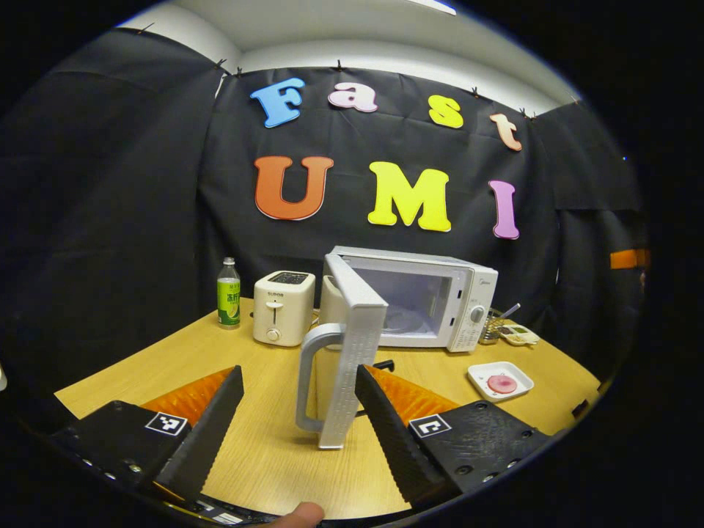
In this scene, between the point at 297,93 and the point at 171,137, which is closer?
the point at 171,137

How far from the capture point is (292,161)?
790 millimetres

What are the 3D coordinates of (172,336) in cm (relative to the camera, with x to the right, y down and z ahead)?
(-40.2, 19.3, 39.9)

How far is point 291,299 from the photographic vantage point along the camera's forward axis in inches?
18.10

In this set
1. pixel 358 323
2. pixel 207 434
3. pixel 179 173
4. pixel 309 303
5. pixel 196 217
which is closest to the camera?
pixel 207 434

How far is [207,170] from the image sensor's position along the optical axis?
708 mm

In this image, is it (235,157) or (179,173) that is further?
(235,157)

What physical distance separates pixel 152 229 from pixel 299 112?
785mm

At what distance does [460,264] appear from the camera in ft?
1.68

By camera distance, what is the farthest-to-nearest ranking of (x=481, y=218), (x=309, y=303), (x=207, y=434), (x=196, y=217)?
(x=481, y=218) → (x=196, y=217) → (x=309, y=303) → (x=207, y=434)

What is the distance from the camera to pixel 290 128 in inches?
30.79

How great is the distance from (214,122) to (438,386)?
122.1cm

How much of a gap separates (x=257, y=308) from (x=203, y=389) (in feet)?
1.30

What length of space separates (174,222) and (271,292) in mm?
542

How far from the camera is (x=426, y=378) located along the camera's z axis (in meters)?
0.40

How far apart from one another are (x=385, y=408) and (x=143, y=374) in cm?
42.0

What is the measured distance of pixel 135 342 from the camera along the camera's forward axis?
0.50 meters

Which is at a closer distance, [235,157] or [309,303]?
[309,303]

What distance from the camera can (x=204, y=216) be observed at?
0.75 meters

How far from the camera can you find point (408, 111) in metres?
0.82

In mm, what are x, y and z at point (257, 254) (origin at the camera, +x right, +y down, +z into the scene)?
(-340, -42, 793)

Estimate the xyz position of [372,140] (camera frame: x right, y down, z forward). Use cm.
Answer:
(10.7, -55.6, 82.1)

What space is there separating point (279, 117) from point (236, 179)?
368 millimetres
